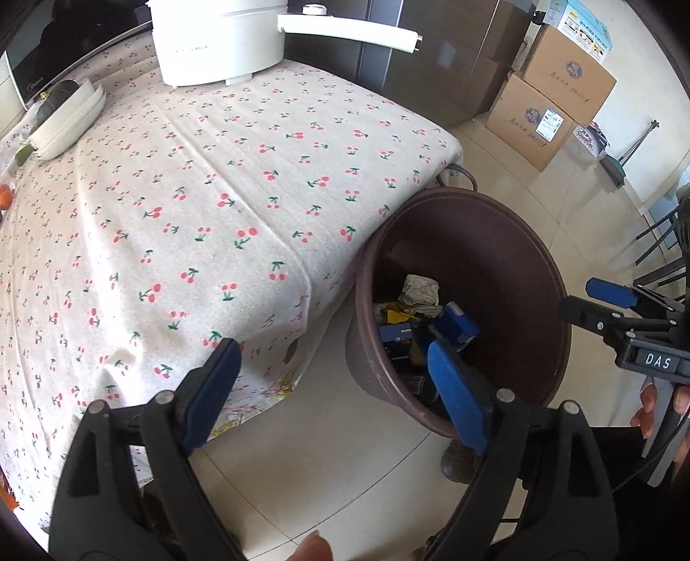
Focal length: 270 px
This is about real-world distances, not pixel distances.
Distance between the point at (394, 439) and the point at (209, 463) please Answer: approx 339 mm
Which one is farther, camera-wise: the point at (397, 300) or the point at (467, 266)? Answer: Looks like the point at (397, 300).
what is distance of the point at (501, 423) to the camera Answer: Approximately 55 mm.
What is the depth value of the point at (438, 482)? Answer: Maybe 361 mm.
